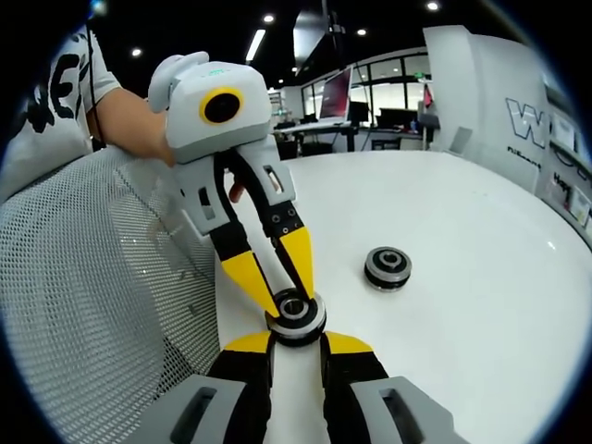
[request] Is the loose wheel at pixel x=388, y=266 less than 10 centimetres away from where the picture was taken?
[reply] no
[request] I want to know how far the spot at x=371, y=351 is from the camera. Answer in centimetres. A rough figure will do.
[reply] ~8 centimetres
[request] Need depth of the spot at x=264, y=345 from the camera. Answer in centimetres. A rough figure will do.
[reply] ~9 centimetres
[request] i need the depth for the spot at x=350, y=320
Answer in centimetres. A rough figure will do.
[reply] ~13 centimetres
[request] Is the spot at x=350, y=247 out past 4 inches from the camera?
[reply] yes
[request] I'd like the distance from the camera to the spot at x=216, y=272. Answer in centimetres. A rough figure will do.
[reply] ~19 centimetres
